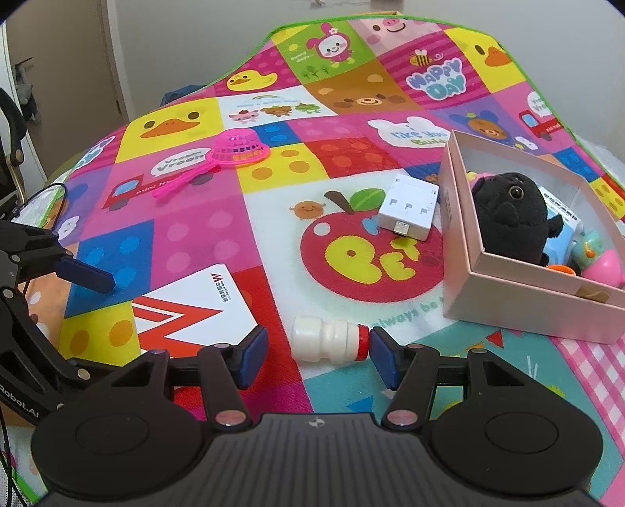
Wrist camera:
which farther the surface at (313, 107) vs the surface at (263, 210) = surface at (313, 107)
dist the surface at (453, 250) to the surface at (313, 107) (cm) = 41.6
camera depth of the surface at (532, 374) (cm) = 15.6
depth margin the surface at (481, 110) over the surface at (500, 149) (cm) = 23.4
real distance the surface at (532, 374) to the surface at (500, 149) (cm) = 24.0
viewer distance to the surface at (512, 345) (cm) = 17.5
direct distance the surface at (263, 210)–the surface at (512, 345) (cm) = 24.8
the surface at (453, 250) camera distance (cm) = 20.2
